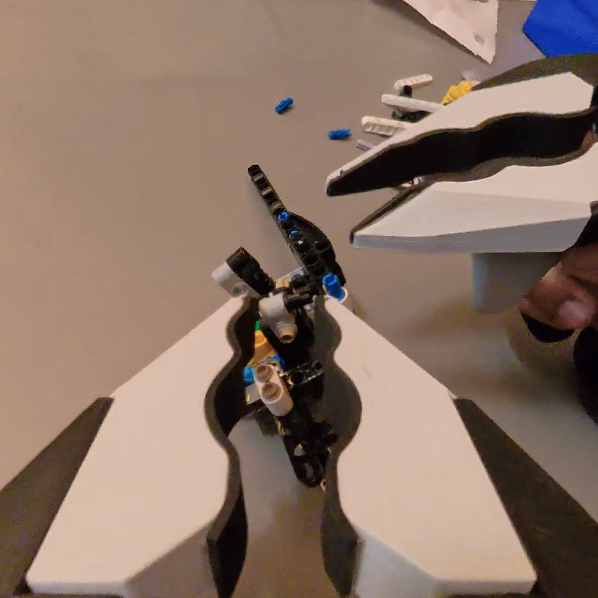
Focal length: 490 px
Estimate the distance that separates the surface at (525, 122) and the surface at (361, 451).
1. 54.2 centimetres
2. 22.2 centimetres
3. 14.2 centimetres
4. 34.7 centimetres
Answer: 3. 14.2 centimetres
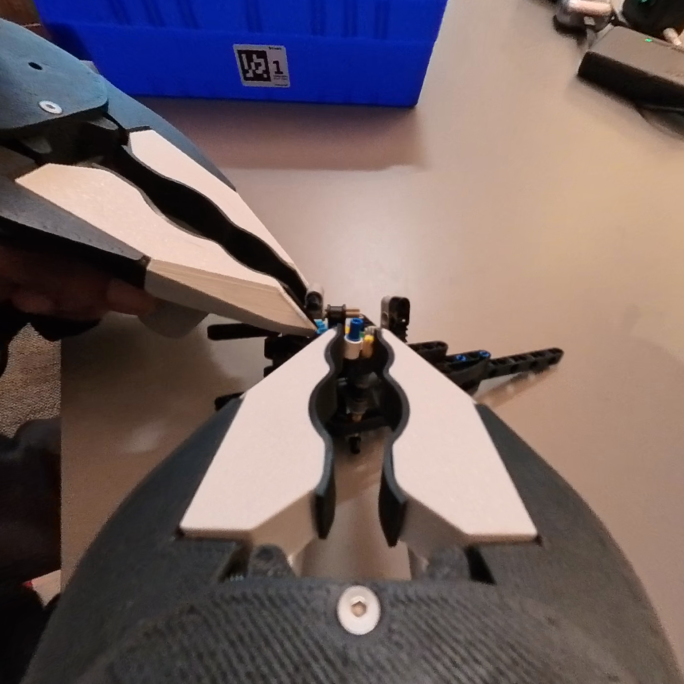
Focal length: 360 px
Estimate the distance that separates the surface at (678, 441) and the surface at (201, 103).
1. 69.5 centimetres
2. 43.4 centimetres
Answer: 2. 43.4 centimetres
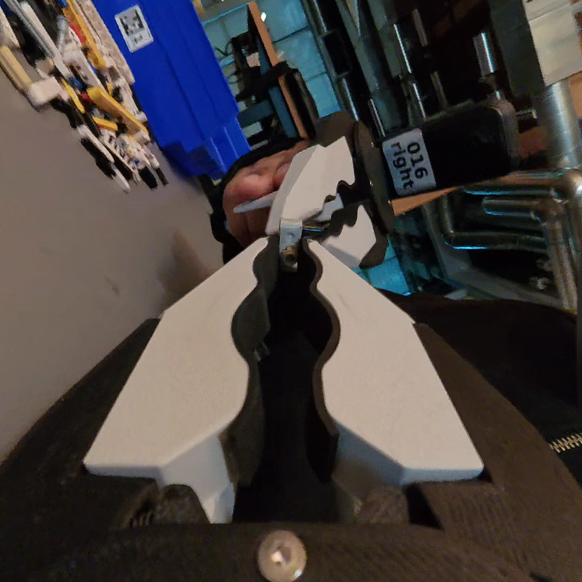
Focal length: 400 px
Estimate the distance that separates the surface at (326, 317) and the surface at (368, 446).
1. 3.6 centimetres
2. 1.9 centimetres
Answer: 1. 3.6 centimetres
